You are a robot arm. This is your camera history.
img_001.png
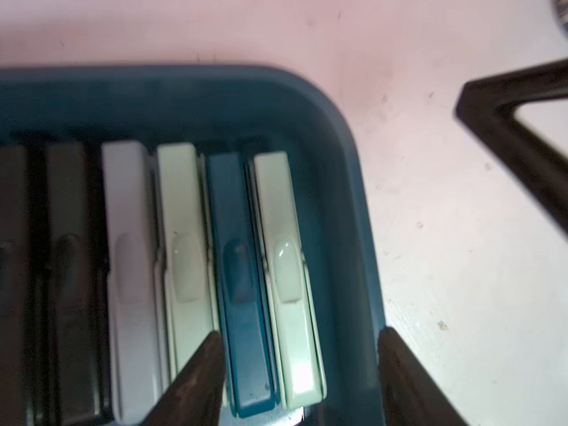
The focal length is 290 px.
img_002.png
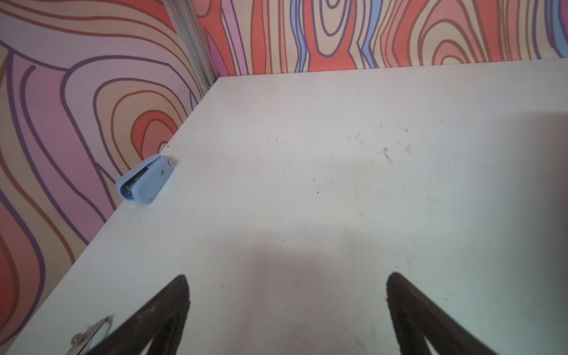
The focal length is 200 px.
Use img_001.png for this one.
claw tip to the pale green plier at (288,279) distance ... 0.077 meters
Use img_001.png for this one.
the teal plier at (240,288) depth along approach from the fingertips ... 0.062 meters
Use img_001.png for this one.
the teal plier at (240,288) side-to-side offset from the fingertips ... left 0.032 meters
